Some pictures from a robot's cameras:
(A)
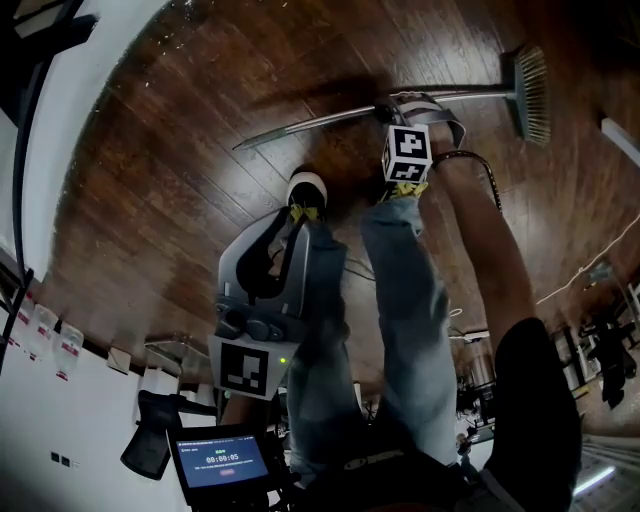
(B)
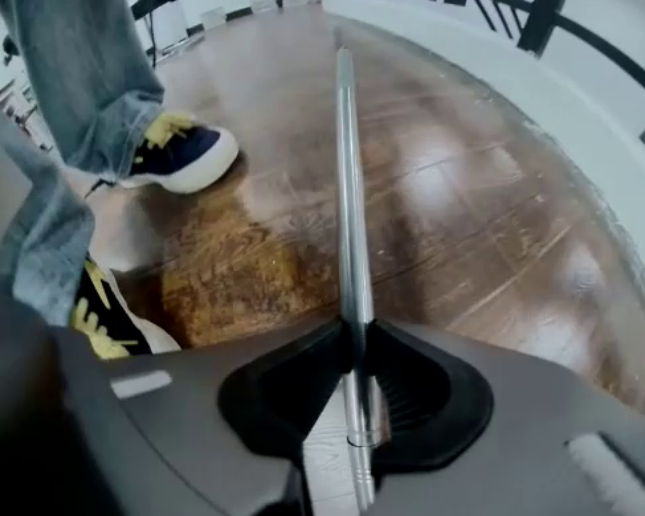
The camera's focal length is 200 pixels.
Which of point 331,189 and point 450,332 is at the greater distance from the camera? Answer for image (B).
point 331,189
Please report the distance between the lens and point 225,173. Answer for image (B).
24.0 centimetres
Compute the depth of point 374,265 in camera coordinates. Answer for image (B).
18.0 centimetres
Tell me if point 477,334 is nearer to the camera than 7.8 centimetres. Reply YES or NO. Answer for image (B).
NO
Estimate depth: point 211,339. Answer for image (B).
17.7 centimetres
